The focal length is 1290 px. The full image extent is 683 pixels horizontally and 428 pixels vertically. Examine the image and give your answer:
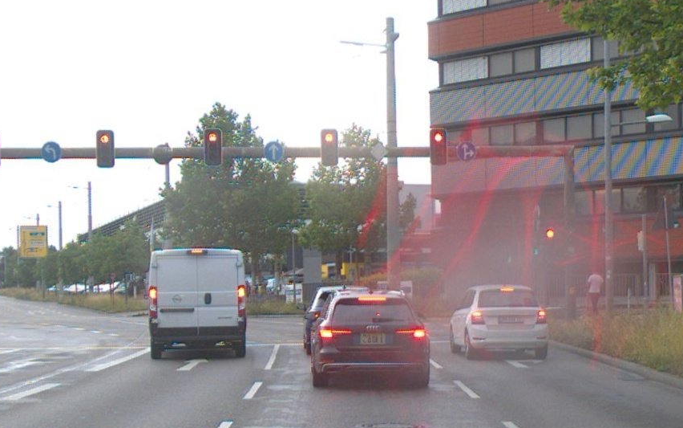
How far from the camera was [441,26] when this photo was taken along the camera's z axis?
78.0m

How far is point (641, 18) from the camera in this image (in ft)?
57.0

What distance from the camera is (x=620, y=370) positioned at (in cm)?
2172

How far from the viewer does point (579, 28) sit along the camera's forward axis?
18.1 metres

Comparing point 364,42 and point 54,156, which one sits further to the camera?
point 364,42

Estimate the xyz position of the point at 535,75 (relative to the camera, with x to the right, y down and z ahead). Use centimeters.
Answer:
(1094, -740, 7295)

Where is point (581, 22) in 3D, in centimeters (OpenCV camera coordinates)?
(324, -245, 1746)

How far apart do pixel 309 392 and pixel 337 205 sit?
43.4 m

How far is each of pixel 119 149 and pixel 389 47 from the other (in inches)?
705

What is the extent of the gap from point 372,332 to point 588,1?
215 inches

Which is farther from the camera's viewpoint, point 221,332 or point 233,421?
point 221,332

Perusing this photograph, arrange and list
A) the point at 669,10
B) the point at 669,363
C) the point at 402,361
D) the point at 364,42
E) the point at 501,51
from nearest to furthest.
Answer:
the point at 669,10 → the point at 402,361 → the point at 669,363 → the point at 364,42 → the point at 501,51

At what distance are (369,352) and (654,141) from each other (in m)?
51.3

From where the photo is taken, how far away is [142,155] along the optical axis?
38871 mm

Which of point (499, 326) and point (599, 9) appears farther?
point (499, 326)

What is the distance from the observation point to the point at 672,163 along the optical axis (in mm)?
66574

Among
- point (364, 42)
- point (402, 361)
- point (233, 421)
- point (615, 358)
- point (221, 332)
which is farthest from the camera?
point (364, 42)

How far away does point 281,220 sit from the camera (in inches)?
2746

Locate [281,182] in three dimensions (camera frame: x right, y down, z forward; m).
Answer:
(-3.19, -1.60, 70.65)

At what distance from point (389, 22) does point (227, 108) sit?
64.0 feet

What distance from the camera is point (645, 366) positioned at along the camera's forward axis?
855 inches

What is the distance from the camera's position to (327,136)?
38798mm

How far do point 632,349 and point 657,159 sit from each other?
147ft
